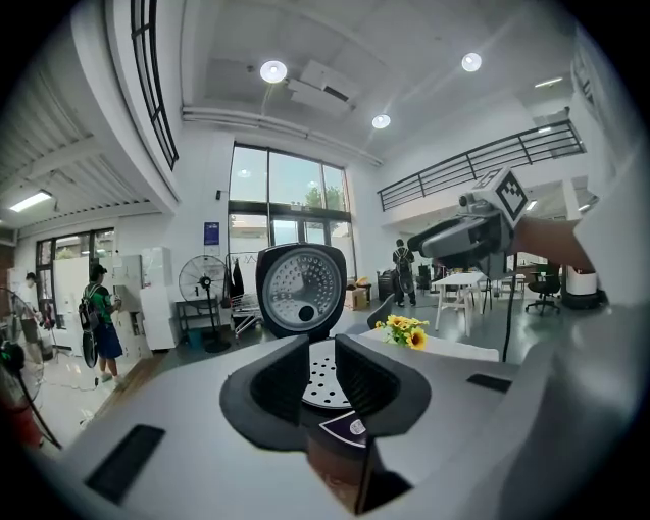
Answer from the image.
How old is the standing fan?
Can't tell from the photo
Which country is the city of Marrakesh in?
Morocco
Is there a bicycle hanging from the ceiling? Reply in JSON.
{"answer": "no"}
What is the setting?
A large indoor workspace with high ceilings
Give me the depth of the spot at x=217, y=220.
2.68 m.
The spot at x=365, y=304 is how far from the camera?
3.89 m.
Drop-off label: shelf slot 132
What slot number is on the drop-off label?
The drop-off label gives slot number 132.
